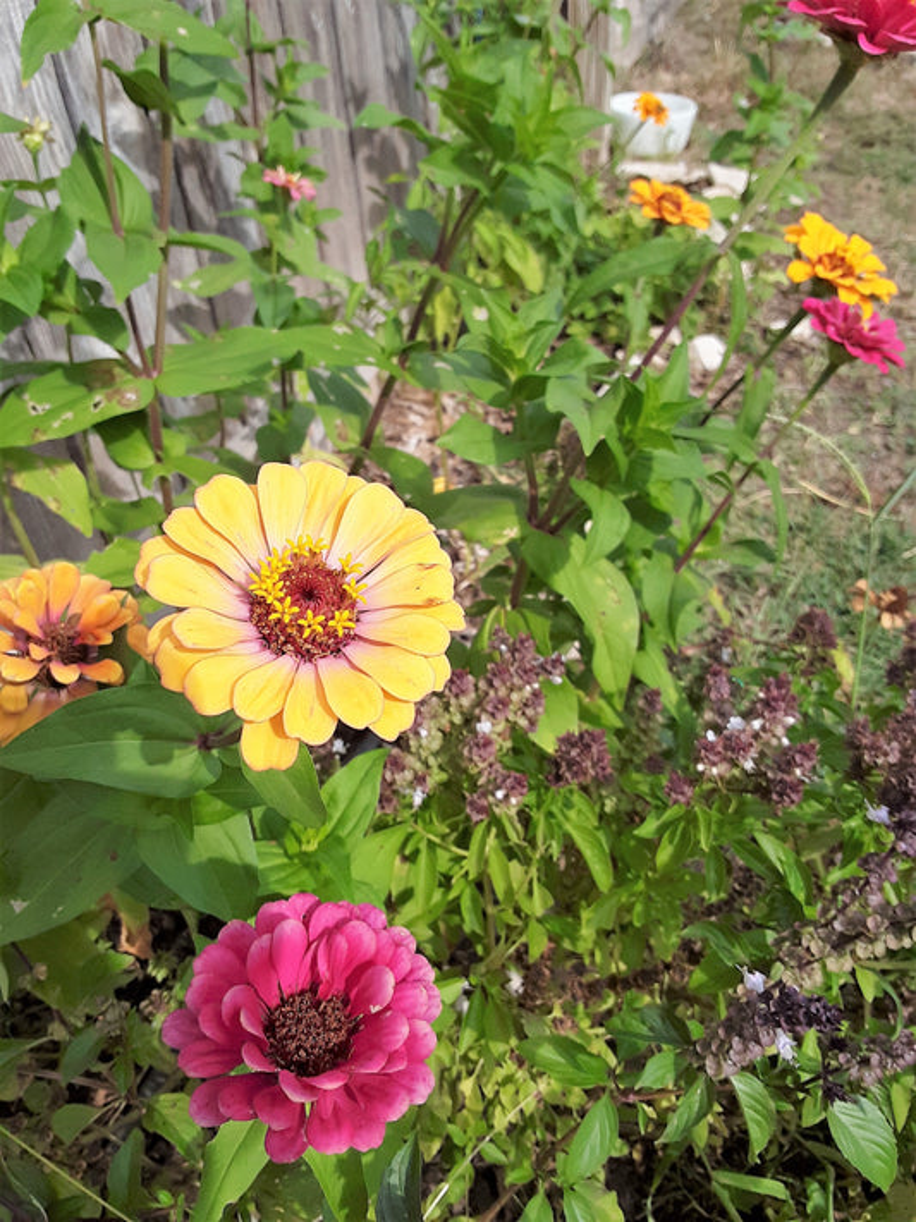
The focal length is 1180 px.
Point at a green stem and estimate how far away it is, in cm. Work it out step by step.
Position in the image: (753, 207)
Edges: (633, 378), (853, 62)
Size in pixels = sqrt((853 - 633)^2 + (378 - 62)^2) = 385 px
Actual size: about 15.4 cm
Distance from the camera = focal length * actual size / size in pixels = 1180 * 15.4 / 385 = 47.2 cm
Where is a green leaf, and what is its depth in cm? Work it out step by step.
Position in the image: (592, 602)
Edges: (538, 531), (631, 672)
Size in pixels = sqrt((631 - 538)^2 + (672 - 531)^2) = 169 px
Actual size: about 7.1 cm
Distance from the camera = focal length * actual size / size in pixels = 1180 * 7.1 / 169 = 49.6 cm
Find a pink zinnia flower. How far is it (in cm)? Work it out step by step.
Position in the image: (310, 1025)
Edges: (183, 1066), (433, 987)
Size in pixels = sqrt((433 - 183)^2 + (1066 - 987)^2) = 262 px
Actual size: about 7.5 cm
Distance from the camera = focal length * actual size / size in pixels = 1180 * 7.5 / 262 = 33.8 cm
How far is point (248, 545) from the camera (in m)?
0.343
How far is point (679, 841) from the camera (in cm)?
44.6
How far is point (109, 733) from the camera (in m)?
0.339
